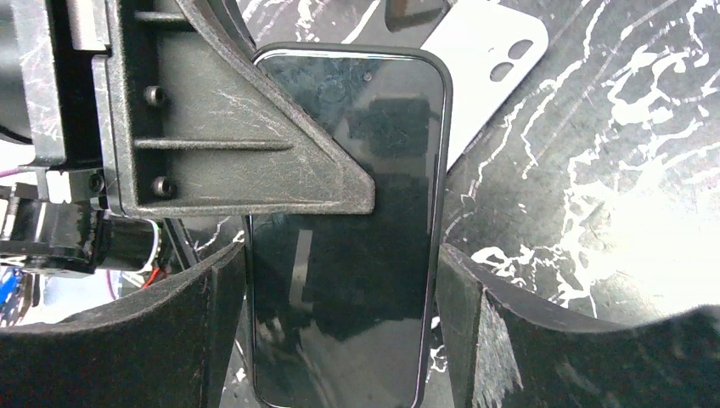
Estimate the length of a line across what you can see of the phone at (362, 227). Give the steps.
True size ≈ 7.2 cm
Endpoints: (250, 223), (439, 231)
Size in pixels = √((439 − 250)² + (231 − 223)²) = 189 px
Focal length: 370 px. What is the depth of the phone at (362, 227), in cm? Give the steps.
Depth = focal length × true size / size in pixels = 370 × 7.2 / 189 = 14.1 cm
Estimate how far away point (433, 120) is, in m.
0.126
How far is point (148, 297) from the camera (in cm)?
8.8
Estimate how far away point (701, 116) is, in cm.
17.4
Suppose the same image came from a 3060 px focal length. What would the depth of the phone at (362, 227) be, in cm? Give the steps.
Depth = focal length × true size / size in pixels = 3060 × 7.2 / 189 = 116.6 cm
